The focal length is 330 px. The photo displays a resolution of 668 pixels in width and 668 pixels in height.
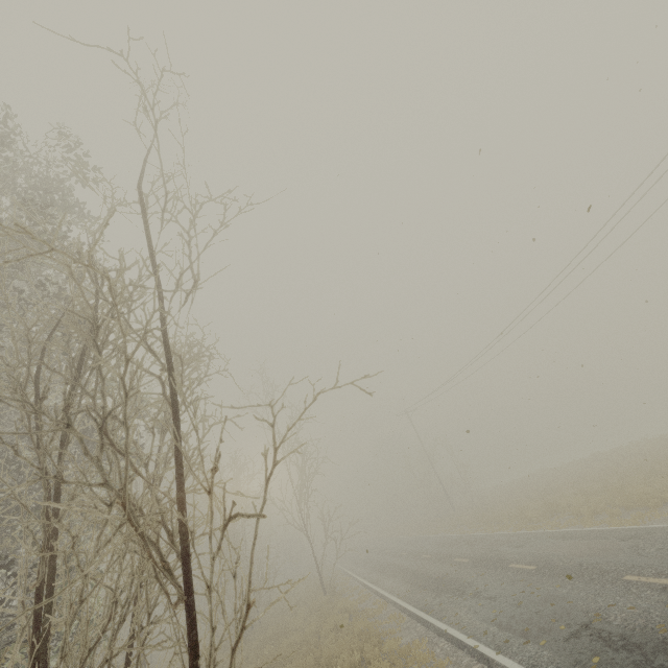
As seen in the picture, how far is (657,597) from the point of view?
6684mm

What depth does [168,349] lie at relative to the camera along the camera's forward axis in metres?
4.69

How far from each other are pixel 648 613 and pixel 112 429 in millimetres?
10189

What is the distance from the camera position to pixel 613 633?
6.26m

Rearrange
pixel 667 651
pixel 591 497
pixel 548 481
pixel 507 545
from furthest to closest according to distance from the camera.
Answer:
1. pixel 548 481
2. pixel 591 497
3. pixel 507 545
4. pixel 667 651

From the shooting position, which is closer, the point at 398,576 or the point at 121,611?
the point at 121,611

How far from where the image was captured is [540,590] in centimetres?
921

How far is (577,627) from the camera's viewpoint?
6891 mm

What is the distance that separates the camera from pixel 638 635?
5.92 metres

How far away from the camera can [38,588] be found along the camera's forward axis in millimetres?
3510

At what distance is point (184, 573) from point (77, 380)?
3.04 m

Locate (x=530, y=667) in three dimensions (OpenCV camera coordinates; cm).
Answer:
(379, 642, 643)

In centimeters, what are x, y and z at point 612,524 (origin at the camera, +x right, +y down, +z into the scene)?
(1052, 720, 1263)

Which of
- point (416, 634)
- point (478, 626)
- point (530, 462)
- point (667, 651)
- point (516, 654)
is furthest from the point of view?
point (530, 462)

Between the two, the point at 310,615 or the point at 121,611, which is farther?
the point at 310,615

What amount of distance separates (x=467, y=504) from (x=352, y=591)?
78.5 feet

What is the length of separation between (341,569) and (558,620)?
28.6 meters

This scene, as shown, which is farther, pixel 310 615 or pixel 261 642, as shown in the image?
pixel 310 615

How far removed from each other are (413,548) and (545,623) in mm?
19363
